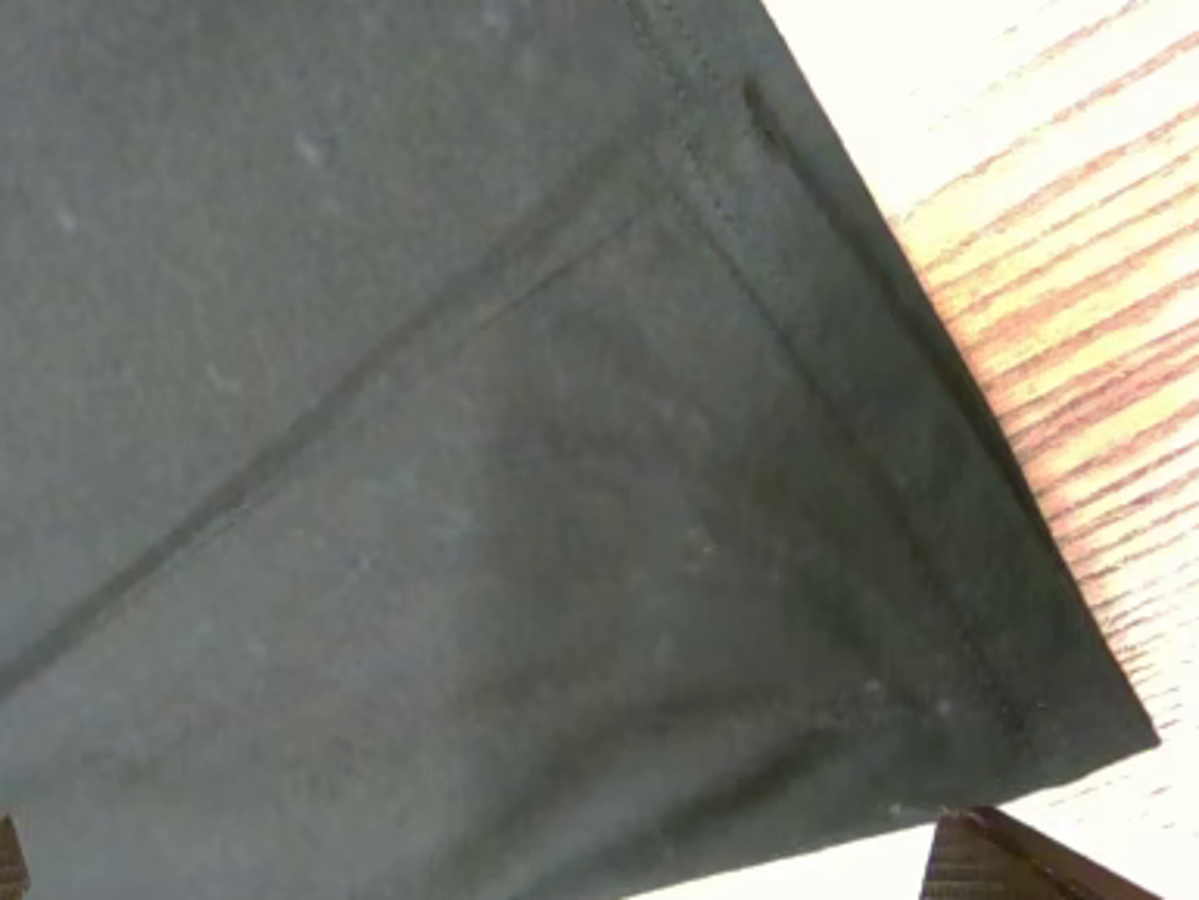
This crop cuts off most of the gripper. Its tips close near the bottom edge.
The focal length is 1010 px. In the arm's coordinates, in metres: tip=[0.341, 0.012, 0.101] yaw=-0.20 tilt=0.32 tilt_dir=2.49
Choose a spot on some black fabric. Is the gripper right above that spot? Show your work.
Black fabric: at (241, 431)
Where the gripper would land: (633, 513)
Error right in the image ≈ -0.086 m
Error up in the image ≈ 0.009 m
Image right, in the arm's axes = (cos(yaw), sin(yaw)) = (cos(-0.20), sin(-0.20)) = (0.980, -0.199)
Image up, in the arm's axes = (-sin(yaw), cos(yaw)) = (0.199, 0.980)
Move = error right × image right + error up × image up = -0.086 × (0.980, -0.199) + 0.009 × (0.199, 0.980) = (-0.082, 0.026) m
New position = tip + move = (0.341, 0.012) + (-0.082, 0.026) = (0.259, 0.038) m
Distance to move = √((-0.082)² + 0.026²) = 0.086 m
Lined up (within 0.02 m)? 0.086 ≥ 0.02, so no
